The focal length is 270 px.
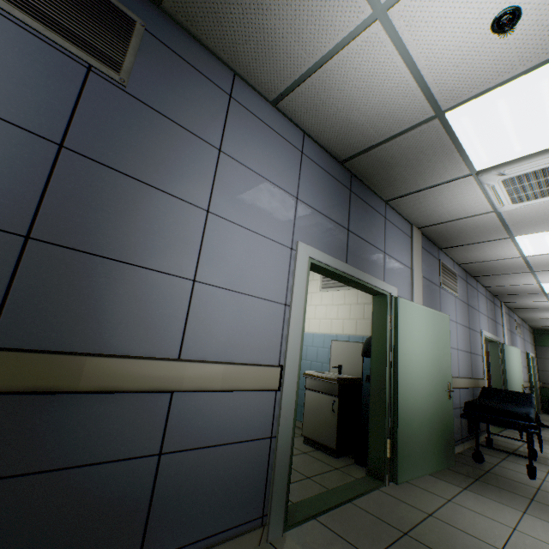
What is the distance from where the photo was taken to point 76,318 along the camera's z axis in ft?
4.33

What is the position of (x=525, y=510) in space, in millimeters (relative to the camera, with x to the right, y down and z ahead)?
(2507, 2361, 2742)

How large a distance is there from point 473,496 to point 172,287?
3769mm

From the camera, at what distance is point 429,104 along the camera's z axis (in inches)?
87.1

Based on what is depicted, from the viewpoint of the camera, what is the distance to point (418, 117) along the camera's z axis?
233 cm

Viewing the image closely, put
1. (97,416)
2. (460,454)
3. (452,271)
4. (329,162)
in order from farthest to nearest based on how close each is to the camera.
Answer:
(452,271), (460,454), (329,162), (97,416)

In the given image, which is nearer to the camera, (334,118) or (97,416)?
(97,416)

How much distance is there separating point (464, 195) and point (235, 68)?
2.90 meters

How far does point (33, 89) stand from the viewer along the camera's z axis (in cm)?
131

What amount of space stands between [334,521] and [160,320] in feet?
6.96

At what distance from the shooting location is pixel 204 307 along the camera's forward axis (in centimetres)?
177

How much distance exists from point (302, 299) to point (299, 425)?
3305 mm

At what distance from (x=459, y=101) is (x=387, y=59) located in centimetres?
72

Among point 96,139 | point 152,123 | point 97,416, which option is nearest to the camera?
point 97,416

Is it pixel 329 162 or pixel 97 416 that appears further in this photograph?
pixel 329 162

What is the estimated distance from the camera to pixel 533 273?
5500 millimetres

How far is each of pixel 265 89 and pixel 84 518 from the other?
115 inches

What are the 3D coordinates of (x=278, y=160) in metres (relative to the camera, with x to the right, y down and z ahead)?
(0.03, -0.99, 2.38)

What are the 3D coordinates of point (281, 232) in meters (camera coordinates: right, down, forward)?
(0.06, -0.36, 2.31)

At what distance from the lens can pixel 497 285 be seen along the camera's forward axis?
6.49m

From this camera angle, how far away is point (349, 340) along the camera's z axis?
439cm

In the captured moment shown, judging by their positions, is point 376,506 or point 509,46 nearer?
point 509,46

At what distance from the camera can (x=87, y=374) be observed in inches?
50.6
